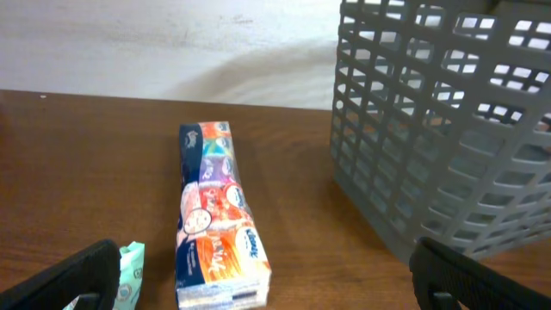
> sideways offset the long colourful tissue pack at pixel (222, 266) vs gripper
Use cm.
Roughly 4.2 centimetres to the left.
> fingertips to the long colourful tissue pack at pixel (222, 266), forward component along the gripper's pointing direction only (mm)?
That'd be 90 millimetres.
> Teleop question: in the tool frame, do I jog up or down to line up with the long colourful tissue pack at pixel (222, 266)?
Go down.
